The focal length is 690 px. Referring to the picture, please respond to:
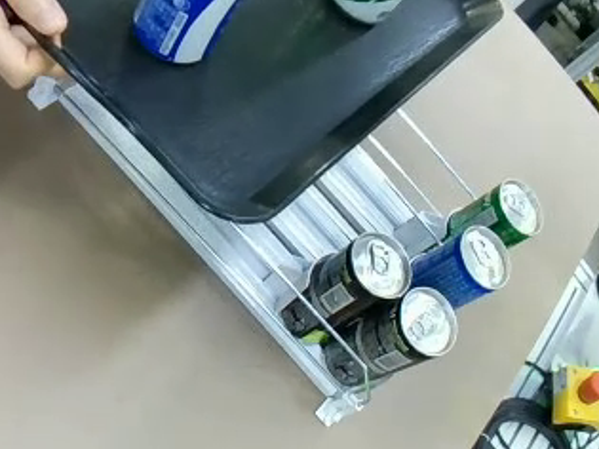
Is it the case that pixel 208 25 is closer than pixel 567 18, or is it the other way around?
pixel 208 25

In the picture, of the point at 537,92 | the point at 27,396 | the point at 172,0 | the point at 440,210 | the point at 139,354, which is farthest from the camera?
the point at 537,92

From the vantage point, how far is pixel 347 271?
0.484 m

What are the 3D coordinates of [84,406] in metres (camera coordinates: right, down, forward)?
(-0.155, 0.131, 0.470)

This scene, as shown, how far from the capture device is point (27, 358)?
46.5 cm

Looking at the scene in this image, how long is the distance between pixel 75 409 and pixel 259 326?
6.72 inches

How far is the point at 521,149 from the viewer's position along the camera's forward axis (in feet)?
2.798

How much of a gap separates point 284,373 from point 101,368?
0.154 m

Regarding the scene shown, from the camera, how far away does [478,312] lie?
2.288 ft

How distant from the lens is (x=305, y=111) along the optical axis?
1.582ft

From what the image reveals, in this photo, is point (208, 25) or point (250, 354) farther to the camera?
point (250, 354)

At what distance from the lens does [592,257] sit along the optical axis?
236.7 cm

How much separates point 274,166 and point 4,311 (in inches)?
8.80

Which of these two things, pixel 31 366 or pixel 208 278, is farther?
pixel 208 278

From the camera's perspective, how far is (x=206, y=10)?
1.307ft

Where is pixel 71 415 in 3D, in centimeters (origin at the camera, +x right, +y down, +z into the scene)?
(-16.3, 13.6, 46.3)

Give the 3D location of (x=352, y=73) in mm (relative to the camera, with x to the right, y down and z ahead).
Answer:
(42, -115, 517)

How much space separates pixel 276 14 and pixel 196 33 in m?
0.104

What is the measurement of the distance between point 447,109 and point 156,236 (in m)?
0.414

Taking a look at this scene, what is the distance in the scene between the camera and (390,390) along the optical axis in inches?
23.83

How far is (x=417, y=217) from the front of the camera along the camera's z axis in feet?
2.115

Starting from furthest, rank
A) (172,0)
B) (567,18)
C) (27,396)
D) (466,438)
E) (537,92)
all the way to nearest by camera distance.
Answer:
1. (567,18)
2. (537,92)
3. (466,438)
4. (27,396)
5. (172,0)

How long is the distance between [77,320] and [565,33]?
2.953 m
